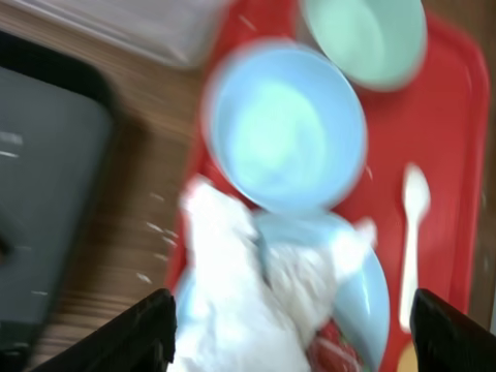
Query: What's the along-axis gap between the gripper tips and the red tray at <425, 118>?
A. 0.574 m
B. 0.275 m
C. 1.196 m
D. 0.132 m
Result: B
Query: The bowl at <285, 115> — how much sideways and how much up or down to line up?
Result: left 0.008 m, up 0.003 m
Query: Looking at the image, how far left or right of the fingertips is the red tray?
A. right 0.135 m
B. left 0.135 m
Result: A
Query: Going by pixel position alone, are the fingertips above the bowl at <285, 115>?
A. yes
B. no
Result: B
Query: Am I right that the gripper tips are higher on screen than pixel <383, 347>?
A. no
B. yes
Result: B
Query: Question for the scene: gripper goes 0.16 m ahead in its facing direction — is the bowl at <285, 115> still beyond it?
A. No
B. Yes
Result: B
